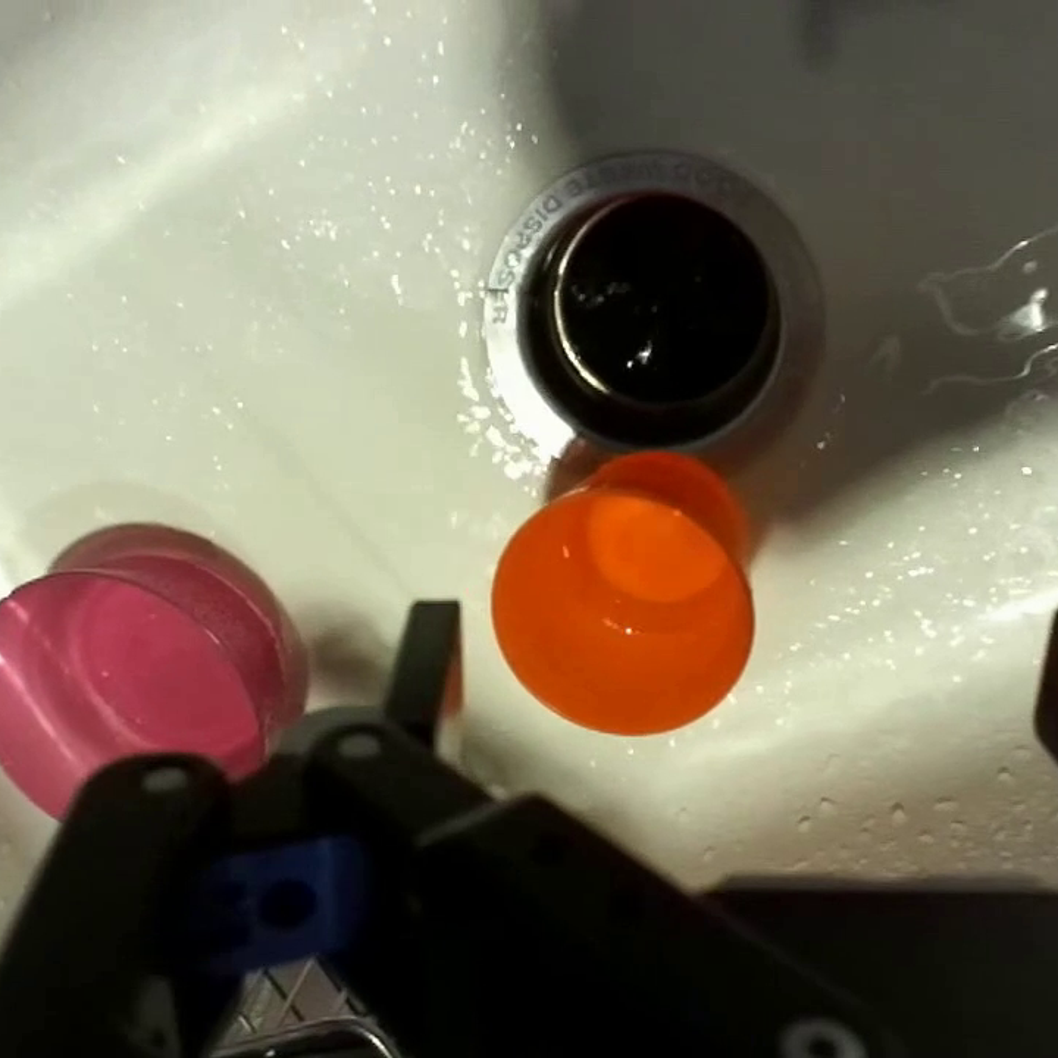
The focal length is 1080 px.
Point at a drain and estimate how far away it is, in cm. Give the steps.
Location: (653, 296)
Opposite edges: (487, 308), (817, 294)
Apparent span = √((817 − 487)² + (308 − 294)²) = 330 px
Actual span ≈ 11.0 cm
Distance from the camera = focal length × actual span ÷ apparent span = 1080 × 11.0 ÷ 330 = 36.0 cm
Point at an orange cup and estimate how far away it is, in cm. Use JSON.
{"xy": [620, 582], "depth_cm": 35.1}
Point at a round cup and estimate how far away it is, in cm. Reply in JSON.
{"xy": [137, 656], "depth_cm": 45.1}
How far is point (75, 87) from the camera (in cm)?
36.3
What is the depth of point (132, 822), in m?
0.101
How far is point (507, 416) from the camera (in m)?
0.385
